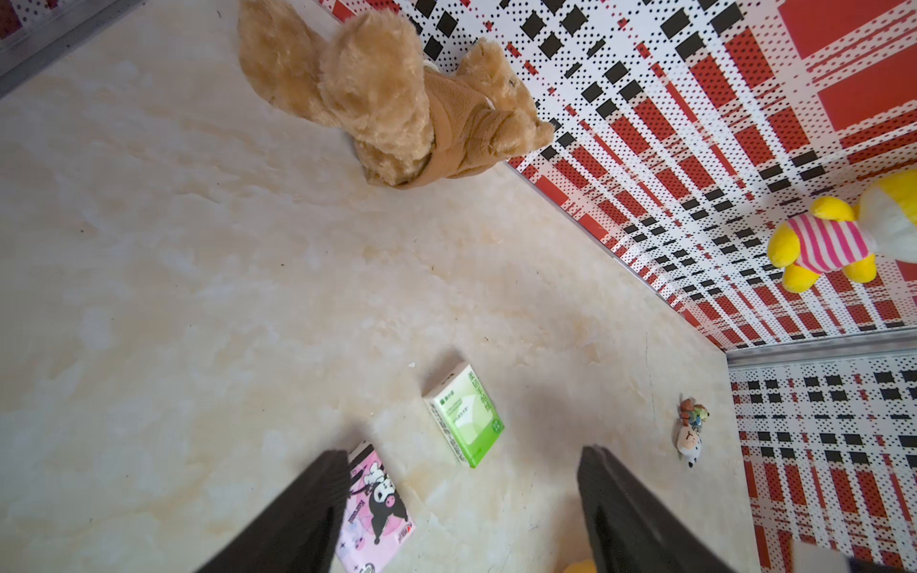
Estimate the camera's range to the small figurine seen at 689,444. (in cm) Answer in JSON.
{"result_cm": 54.1}

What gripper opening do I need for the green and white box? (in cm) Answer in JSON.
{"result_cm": 5.5}

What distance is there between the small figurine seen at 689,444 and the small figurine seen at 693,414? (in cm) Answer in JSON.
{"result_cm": 6.5}

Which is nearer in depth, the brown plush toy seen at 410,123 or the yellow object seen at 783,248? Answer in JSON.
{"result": "brown plush toy"}

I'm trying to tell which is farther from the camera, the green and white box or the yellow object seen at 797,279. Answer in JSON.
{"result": "yellow object"}

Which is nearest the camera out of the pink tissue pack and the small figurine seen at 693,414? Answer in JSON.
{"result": "pink tissue pack"}

